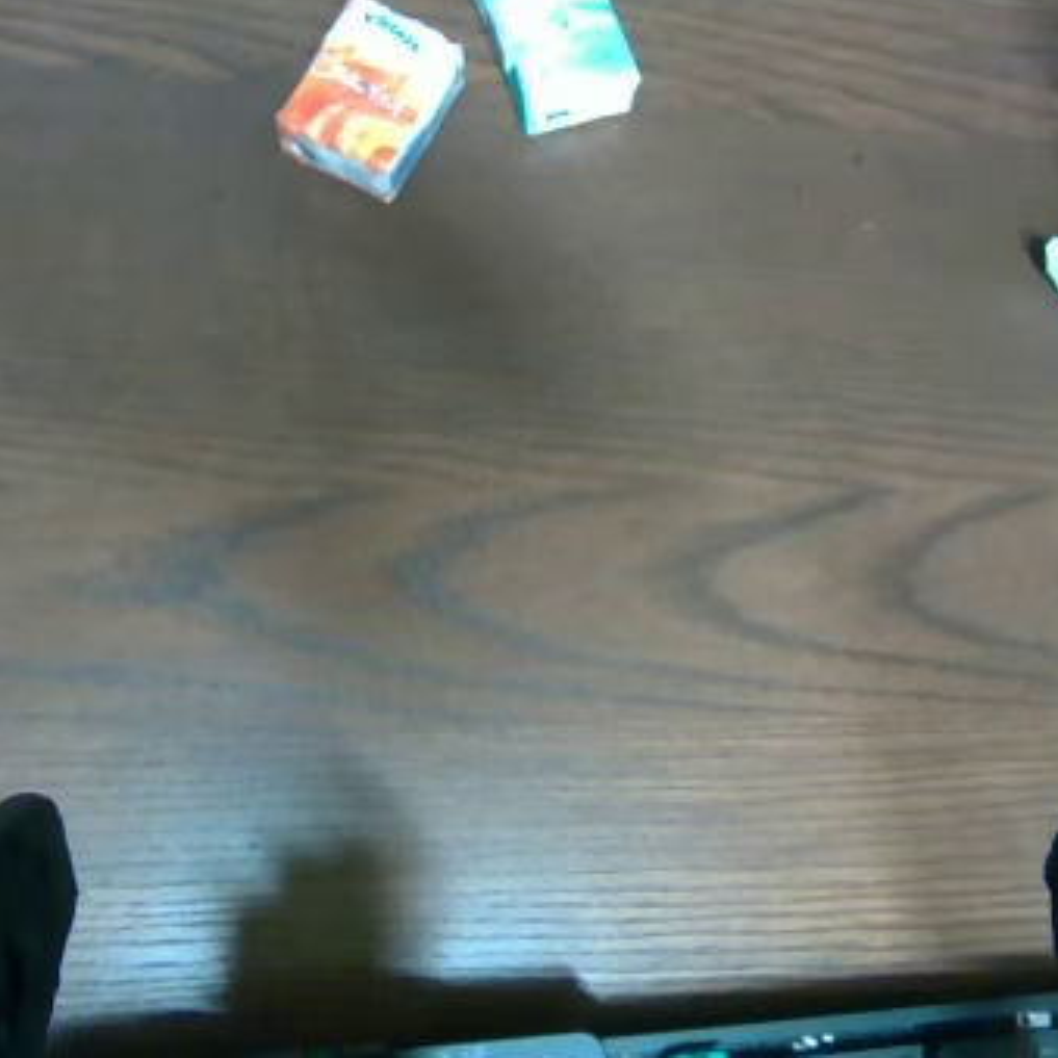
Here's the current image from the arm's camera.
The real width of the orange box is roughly 5.7 centimeters.
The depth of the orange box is 42.0 centimeters.
